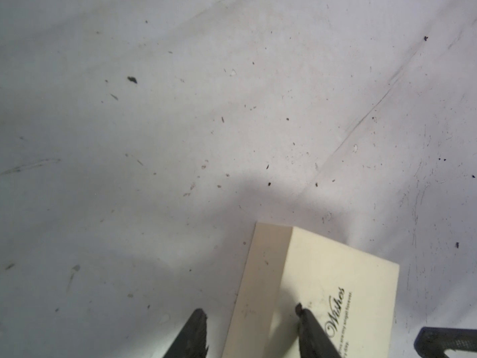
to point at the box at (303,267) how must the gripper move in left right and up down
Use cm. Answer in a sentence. The offset is 2.1 cm to the right and 1.6 cm up.
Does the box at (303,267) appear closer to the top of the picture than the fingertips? Yes.
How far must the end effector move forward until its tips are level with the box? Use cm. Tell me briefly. 1.3 cm or so.
